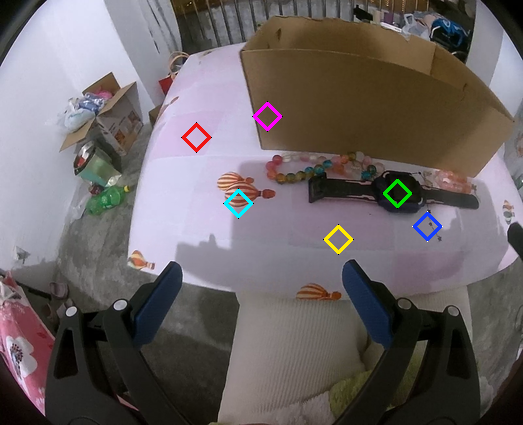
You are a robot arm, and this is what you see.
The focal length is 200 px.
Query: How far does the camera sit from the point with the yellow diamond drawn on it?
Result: 16.0 centimetres
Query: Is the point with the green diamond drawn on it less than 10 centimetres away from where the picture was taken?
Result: no
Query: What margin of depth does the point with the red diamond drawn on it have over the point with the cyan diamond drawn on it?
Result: 5.6 centimetres
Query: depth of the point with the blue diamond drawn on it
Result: 14.8 centimetres
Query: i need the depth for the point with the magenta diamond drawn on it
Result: 16.9 centimetres
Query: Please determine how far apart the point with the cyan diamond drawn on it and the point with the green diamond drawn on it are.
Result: 14.8 centimetres
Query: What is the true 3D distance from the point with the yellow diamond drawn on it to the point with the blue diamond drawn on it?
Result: 9.7 centimetres
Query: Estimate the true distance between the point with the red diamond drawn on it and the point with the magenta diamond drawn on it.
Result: 11.8 centimetres
